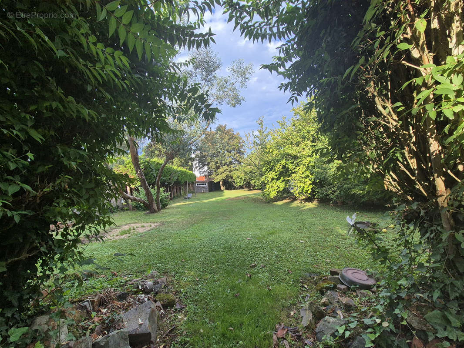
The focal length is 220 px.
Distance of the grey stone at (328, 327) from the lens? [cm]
Estimated at 198.1 centimetres.
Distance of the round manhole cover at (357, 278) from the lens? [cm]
Estimated at 261.2 centimetres.
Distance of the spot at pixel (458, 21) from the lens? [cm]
Estimated at 151.5 centimetres.
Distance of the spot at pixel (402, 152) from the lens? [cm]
Estimated at 178.0 centimetres.
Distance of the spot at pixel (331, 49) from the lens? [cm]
Estimated at 203.7 centimetres.
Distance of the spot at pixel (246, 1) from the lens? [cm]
Estimated at 257.6 centimetres.
